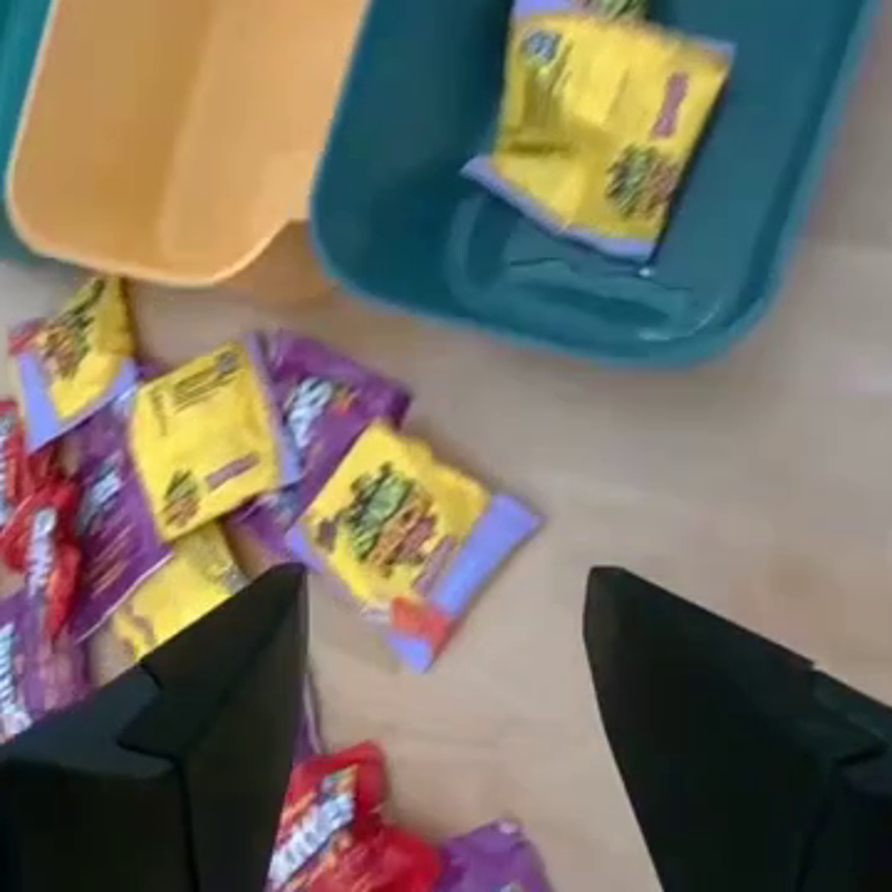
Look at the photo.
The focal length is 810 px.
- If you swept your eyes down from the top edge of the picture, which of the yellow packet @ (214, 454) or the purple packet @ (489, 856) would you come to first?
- the yellow packet
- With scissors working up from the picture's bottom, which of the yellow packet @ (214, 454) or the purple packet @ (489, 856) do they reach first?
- the purple packet
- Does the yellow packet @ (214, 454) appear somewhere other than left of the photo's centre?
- no
